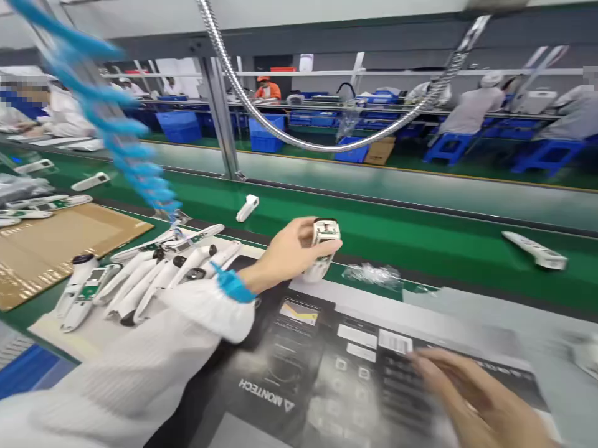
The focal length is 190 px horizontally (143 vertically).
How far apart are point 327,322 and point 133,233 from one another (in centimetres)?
55.0

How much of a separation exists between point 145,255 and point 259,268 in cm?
32.8

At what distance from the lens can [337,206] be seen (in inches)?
26.17

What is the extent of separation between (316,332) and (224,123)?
2.531 feet

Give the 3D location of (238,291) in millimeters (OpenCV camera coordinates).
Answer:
(-68, 101, 213)

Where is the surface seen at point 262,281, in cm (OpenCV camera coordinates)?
(-4.4, 9.1, 22.7)

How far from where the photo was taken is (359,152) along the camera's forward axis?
2765mm

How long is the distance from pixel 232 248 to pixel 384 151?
9.353 feet

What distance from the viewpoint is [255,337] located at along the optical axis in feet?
1.026

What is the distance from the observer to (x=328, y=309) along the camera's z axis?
0.359 metres

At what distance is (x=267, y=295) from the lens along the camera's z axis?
0.371 metres

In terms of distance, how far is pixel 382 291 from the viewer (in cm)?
40.3

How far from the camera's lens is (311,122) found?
464.3 cm

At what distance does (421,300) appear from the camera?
38.9 cm

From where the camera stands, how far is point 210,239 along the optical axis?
18.36 inches

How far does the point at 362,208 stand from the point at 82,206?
3.027 ft

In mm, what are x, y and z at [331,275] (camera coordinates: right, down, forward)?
(66, 144, 424)
